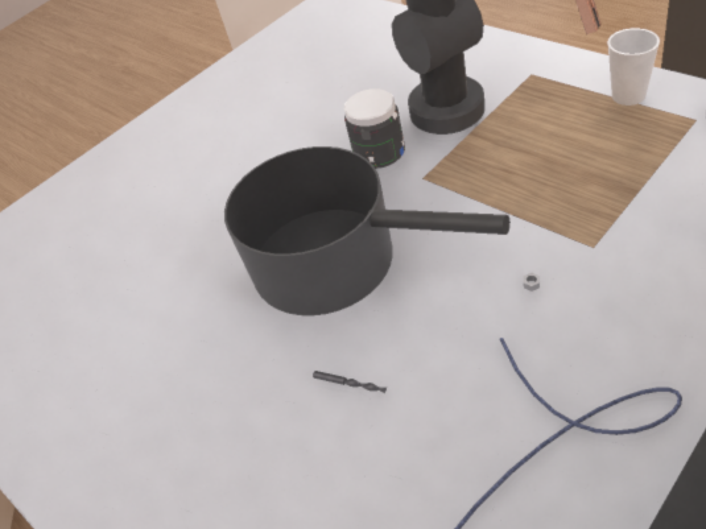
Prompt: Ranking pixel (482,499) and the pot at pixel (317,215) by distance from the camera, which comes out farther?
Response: the pot at pixel (317,215)

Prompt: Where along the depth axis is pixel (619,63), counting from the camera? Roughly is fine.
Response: 41 inches

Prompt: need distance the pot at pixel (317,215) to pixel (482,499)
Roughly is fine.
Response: 19 inches

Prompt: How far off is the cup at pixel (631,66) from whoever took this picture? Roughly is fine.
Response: 41 inches

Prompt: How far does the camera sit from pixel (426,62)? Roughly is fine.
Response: 41 inches

